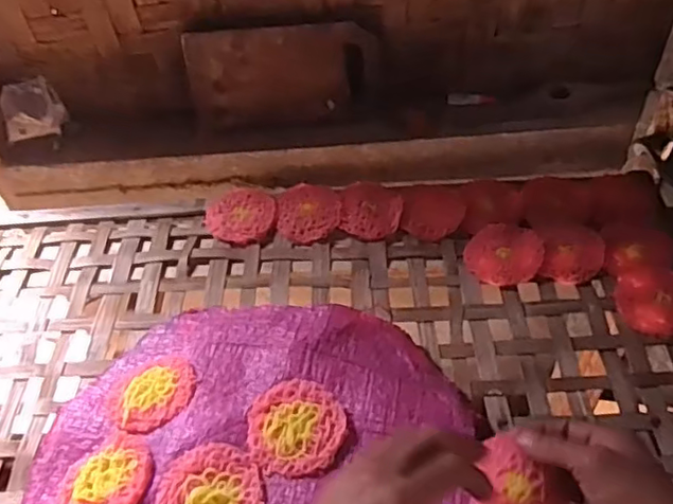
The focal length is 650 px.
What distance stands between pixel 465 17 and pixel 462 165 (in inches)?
8.44

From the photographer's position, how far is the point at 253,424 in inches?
20.78

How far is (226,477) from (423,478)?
0.188 metres

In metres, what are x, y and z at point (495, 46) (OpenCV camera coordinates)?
(0.240, -0.311, 0.974)

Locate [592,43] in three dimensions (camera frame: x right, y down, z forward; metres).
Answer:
(0.385, -0.313, 0.965)

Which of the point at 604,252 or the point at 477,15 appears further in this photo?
the point at 477,15

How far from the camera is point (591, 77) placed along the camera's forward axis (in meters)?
0.991

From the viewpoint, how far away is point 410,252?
0.696 meters

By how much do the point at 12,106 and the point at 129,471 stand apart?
2.284ft

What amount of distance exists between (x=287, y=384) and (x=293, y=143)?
1.776ft

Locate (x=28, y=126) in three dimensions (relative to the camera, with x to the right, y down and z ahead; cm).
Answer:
(-47.0, -19.1, 100.2)

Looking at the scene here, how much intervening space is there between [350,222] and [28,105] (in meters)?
0.589

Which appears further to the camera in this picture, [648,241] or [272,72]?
[272,72]

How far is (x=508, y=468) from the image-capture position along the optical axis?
1.498ft

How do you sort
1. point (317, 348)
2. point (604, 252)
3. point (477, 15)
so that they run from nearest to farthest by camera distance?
point (317, 348)
point (604, 252)
point (477, 15)

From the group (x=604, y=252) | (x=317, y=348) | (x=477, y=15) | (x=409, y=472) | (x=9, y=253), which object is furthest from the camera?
(x=477, y=15)

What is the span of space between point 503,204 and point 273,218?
25.5cm

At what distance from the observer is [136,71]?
38.41 inches

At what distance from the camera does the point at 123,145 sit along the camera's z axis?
1.039 meters

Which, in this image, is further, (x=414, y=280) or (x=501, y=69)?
(x=501, y=69)

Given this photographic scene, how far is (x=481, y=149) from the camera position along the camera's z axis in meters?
0.971

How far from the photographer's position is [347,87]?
0.979m

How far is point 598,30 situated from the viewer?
3.128 feet
